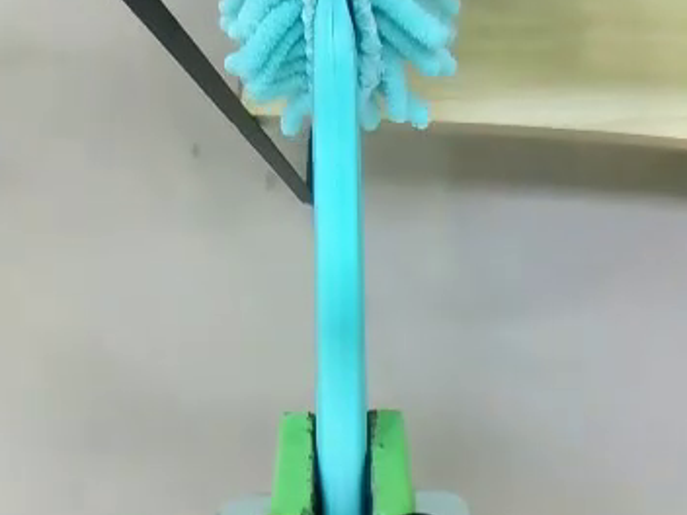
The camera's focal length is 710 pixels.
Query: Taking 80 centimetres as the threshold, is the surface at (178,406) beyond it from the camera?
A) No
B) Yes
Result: A
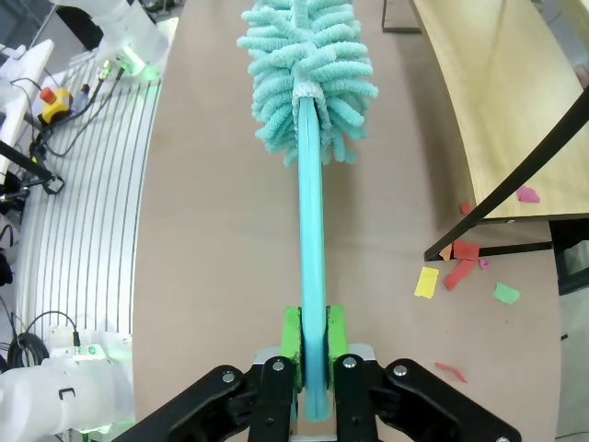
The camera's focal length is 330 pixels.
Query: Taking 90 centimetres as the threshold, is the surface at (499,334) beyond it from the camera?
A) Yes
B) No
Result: B
